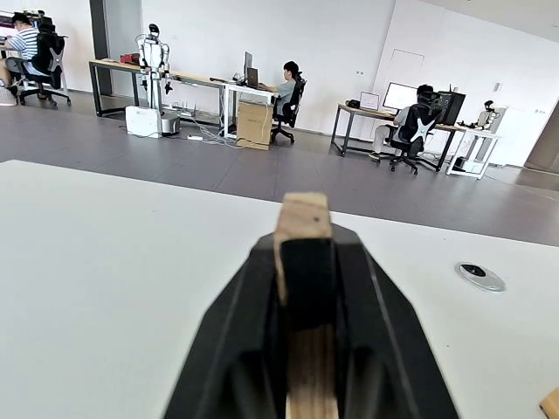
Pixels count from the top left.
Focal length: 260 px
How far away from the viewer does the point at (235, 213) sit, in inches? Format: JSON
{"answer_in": 15.8}
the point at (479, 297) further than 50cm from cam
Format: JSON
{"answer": false}
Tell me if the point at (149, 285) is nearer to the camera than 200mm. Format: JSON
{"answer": false}
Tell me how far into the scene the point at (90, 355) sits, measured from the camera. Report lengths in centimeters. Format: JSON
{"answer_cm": 18.2}
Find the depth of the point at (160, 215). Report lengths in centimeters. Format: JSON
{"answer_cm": 35.9}
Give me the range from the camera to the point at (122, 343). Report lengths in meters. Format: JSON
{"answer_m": 0.194}
